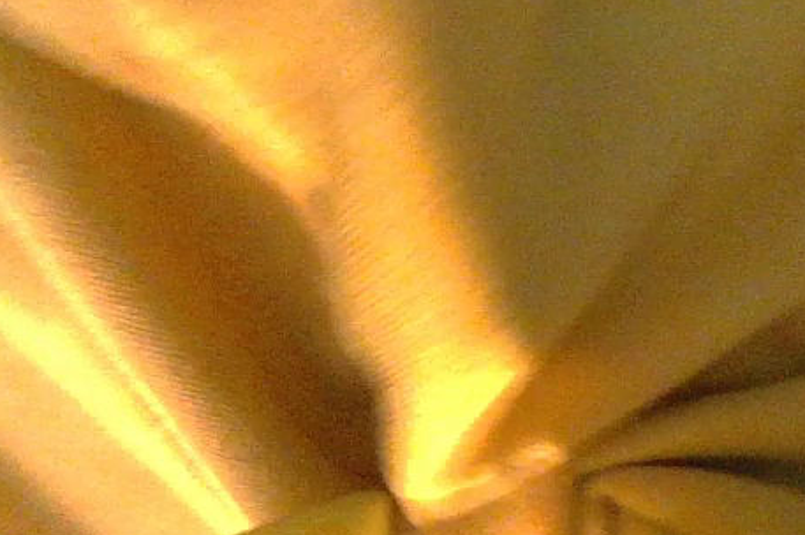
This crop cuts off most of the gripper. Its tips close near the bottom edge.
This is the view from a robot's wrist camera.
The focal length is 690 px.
How far apart are the jaw tips and the fabric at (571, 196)? Answer: 46 mm
